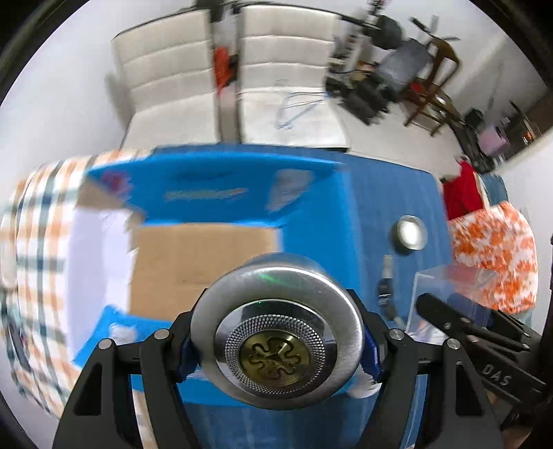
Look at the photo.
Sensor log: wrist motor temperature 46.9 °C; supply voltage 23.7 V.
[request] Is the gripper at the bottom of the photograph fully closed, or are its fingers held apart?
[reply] Its fingers are held apart, with a round metallic object between them.
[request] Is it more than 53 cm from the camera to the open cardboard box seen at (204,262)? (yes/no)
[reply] no
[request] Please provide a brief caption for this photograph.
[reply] Robot gripper with a round tin above a blue box
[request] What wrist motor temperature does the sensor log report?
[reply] 46.9 °C
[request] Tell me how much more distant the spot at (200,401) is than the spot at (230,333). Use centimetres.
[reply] 8.1 cm
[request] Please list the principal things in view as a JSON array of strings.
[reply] ["round metallic object with an emblem", "blue open box", "black gripper fingers", "white chairs", "wooden chair", "checked cloth", "orange and white patterned cloth", "blue surface", "small round silver-rimmed object"]
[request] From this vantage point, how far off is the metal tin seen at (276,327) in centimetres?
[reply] 7.2 cm
